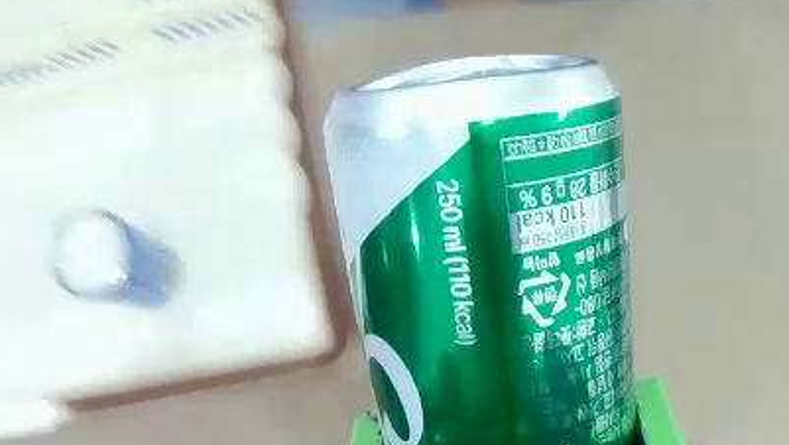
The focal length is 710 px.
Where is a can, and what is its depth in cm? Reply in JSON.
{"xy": [477, 168], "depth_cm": 10.2}
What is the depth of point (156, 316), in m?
0.475
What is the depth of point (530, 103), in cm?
10.3
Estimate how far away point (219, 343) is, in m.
0.482
